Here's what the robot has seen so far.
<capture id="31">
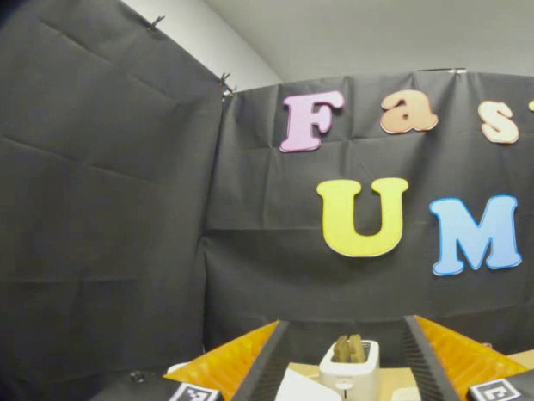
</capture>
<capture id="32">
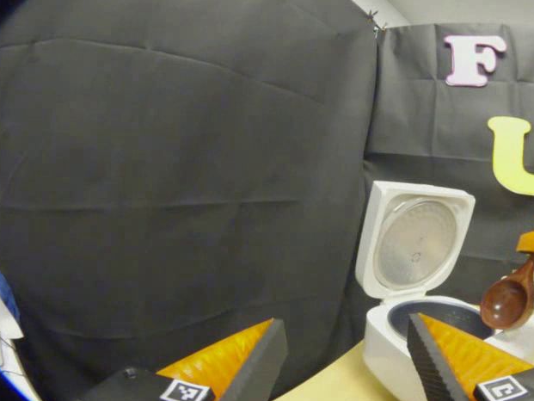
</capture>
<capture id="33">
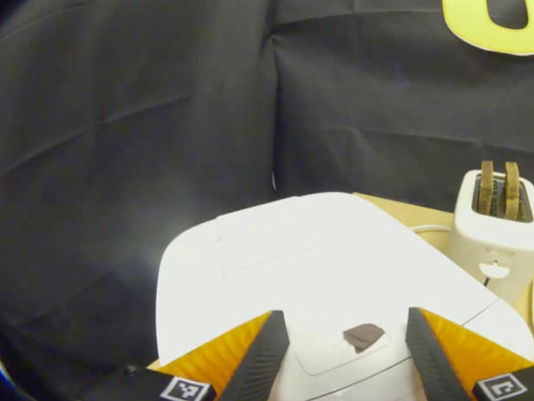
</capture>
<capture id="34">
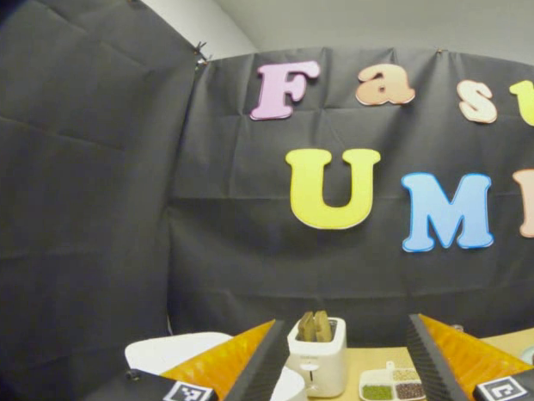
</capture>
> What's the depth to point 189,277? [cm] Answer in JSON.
{"result_cm": 112.3}
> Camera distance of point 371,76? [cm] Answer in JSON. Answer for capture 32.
{"result_cm": 123.6}
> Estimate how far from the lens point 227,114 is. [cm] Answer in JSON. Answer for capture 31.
{"result_cm": 157.5}
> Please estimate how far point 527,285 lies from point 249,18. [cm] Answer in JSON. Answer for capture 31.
{"result_cm": 343.2}
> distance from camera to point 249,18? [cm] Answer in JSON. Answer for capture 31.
{"result_cm": 242.8}
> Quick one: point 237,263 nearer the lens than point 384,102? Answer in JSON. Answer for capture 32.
{"result": true}
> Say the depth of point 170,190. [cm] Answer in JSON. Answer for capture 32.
{"result_cm": 71.3}
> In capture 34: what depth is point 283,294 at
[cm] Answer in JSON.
{"result_cm": 97.2}
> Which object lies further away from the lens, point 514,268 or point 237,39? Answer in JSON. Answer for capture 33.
{"result": "point 237,39"}
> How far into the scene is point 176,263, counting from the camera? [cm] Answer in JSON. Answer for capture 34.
{"result_cm": 115.8}
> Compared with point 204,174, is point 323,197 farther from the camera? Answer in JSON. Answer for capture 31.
{"result": false}
